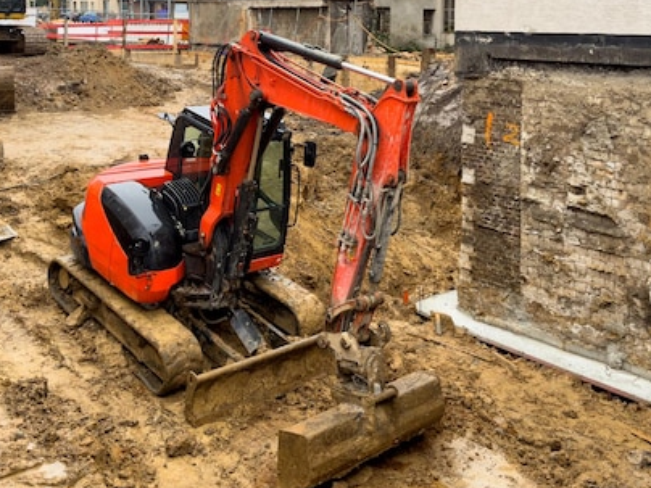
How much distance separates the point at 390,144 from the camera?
626 centimetres

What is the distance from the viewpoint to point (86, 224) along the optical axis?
30.0 feet

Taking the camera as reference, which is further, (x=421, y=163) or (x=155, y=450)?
(x=421, y=163)

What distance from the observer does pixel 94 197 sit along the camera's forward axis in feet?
29.1

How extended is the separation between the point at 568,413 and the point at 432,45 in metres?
19.9

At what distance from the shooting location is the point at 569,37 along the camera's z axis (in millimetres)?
9093

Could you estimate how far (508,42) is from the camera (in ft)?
31.7

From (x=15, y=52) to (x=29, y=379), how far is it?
16.8 meters

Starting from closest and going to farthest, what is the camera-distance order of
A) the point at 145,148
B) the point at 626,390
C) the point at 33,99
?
1. the point at 626,390
2. the point at 145,148
3. the point at 33,99

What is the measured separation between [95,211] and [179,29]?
83.2 ft

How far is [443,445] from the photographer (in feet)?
24.6

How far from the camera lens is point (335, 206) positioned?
45.8 feet

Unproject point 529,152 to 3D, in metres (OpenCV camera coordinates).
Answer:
(2.24, -1.01, 9.63)

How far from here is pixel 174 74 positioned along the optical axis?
79.6 ft

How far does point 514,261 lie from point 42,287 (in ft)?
18.1

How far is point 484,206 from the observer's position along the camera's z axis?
10.2m

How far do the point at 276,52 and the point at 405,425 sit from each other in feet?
11.0

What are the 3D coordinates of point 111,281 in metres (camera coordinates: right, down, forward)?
(-2.14, 0.37, 8.78)

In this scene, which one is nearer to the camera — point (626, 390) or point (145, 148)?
point (626, 390)

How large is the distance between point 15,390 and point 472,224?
5.39 metres

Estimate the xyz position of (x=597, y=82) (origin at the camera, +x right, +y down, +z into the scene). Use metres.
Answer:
(2.77, -1.65, 8.92)

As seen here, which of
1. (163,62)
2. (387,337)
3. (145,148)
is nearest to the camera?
(387,337)

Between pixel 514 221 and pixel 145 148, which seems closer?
pixel 514 221
